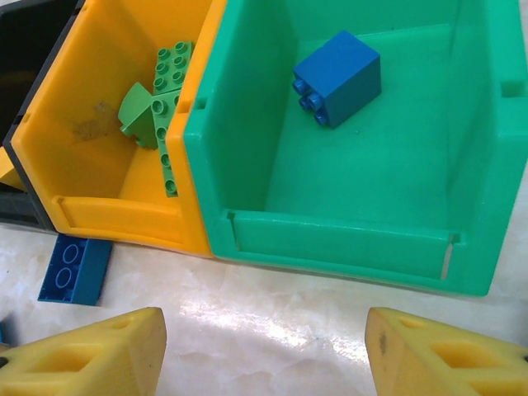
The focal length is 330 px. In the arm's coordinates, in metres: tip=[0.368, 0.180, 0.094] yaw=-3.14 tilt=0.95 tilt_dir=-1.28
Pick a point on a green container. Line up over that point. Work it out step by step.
Green container: pixel (347, 247)
Where the gripper would land: (326, 337)
Gap right in the picture ≈ 0.020 m
Gap up in the picture ≈ 0.033 m
Picture right, in the arm's axes = (cos(yaw), sin(yaw)) = (cos(-3.14), sin(-3.14)) = (-1.000, -0.002)
Picture up, in the arm's axes = (-sin(yaw), cos(yaw)) = (0.002, -1.000)
Move = gap right × picture right + gap up × picture up = 0.020 × (-1.000, -0.002) + 0.033 × (0.002, -1.000) = (-0.020, -0.033) m
New position = tip + move = (0.368, 0.180) + (-0.020, -0.033) = (0.348, 0.147) m
Distance to move = √((-0.020)² + (-0.033)²) = 0.039 m
Lined up to begin with (within 0.02 m)? 0.039 ≥ 0.02, so no
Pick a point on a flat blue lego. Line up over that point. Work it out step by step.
Flat blue lego: pixel (73, 271)
Where the gripper would land: (326, 337)
Gap right in the picture ≈ -0.162 m
Gap up in the picture ≈ 0.042 m
Picture right, in the arm's axes = (cos(yaw), sin(yaw)) = (cos(-3.14), sin(-3.14)) = (-1.000, -0.002)
Picture up, in the arm's axes = (-sin(yaw), cos(yaw)) = (0.002, -1.000)
Move = gap right × picture right + gap up × picture up = -0.162 × (-1.000, -0.002) + 0.042 × (0.002, -1.000) = (0.162, -0.042) m
New position = tip + move = (0.368, 0.180) + (0.162, -0.042) = (0.530, 0.138) m
Distance to move = √(0.162² + (-0.042)²) = 0.167 m
Lined up to begin with (within 0.02 m)? 0.167 ≥ 0.02, so no
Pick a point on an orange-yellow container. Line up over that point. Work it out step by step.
Orange-yellow container: pixel (99, 209)
Where the gripper would land: (326, 337)
Gap right in the picture ≈ -0.119 m
Gap up in the picture ≈ 0.069 m
Picture right, in the arm's axes = (cos(yaw), sin(yaw)) = (cos(-3.14), sin(-3.14)) = (-1.000, -0.002)
Picture up, in the arm's axes = (-sin(yaw), cos(yaw)) = (0.002, -1.000)
Move = gap right × picture right + gap up × picture up = -0.119 × (-1.000, -0.002) + 0.069 × (0.002, -1.000) = (0.119, -0.069) m
New position = tip + move = (0.368, 0.180) + (0.119, -0.069) = (0.487, 0.111) m
Distance to move = √(0.119² + (-0.069)²) = 0.138 m
Lined up to begin with (within 0.02 m)? 0.138 ≥ 0.02, so no
